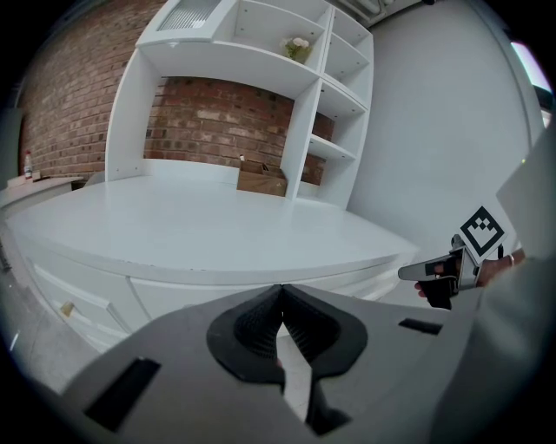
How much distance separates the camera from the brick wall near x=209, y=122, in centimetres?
Roughly 52.2cm from the viewpoint.
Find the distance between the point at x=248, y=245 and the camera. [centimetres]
About 14.4cm from the camera.
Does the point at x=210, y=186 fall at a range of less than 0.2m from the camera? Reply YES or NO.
NO
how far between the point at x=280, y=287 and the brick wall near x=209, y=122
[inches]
30.4in
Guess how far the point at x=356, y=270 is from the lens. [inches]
About 6.3in.
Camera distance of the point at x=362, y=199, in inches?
About 32.3in from the camera.
